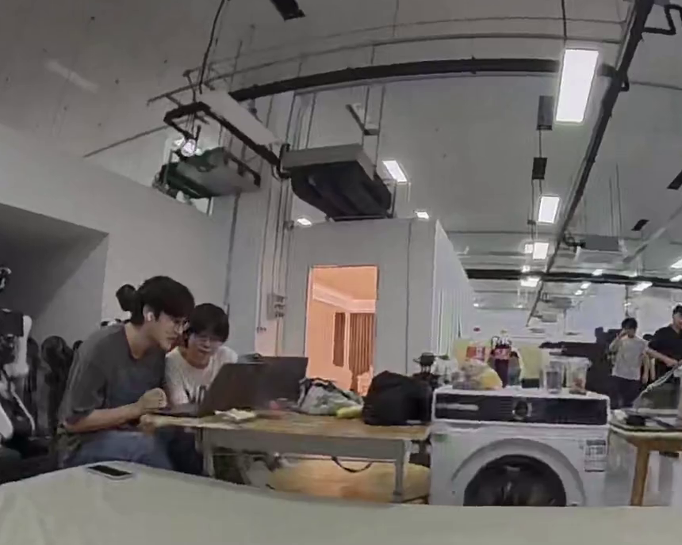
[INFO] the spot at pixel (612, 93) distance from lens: 3.64 m
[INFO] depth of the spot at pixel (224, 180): 6.29 m
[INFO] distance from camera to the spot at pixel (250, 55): 6.18 m
